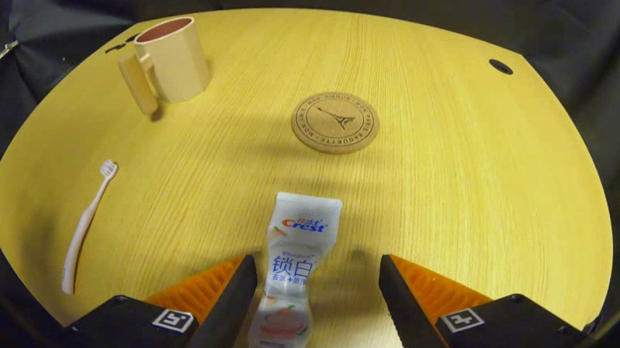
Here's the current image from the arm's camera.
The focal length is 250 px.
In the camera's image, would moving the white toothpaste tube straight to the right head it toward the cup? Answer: no
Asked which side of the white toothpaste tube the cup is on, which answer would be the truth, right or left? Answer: left
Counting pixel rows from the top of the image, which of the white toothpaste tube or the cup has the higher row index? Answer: the white toothpaste tube
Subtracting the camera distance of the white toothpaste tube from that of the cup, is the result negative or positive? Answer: positive
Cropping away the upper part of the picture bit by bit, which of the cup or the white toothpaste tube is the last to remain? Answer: the white toothpaste tube
